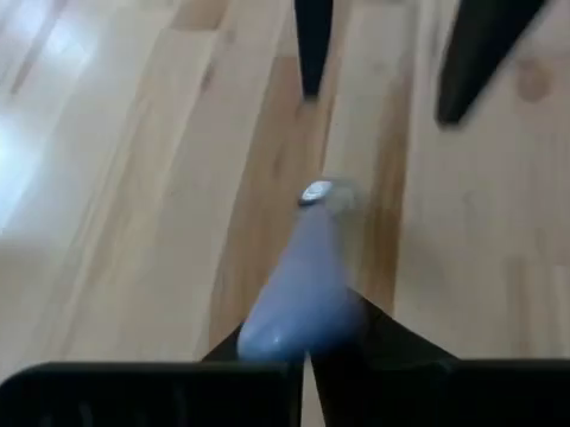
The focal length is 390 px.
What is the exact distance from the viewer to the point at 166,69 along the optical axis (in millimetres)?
257

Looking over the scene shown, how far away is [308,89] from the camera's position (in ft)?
0.338

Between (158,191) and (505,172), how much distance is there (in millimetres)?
187

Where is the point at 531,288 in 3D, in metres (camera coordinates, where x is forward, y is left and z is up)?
(0.177, -0.112, -0.034)

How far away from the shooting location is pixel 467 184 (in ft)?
0.658

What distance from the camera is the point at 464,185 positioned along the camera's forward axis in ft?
0.657

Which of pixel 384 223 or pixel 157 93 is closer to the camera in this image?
pixel 384 223

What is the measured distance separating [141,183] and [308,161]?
0.097 metres

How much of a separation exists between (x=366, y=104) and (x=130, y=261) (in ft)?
0.525

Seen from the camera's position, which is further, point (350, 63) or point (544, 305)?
point (350, 63)

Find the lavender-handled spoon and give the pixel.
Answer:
(303,285)

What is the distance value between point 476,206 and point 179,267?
0.505 ft

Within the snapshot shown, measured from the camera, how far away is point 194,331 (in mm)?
184

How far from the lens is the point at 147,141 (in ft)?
0.767

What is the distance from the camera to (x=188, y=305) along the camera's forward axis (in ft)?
0.622

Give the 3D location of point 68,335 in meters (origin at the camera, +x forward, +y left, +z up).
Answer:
(0.189, 0.110, -0.062)

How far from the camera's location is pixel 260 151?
22.2 cm
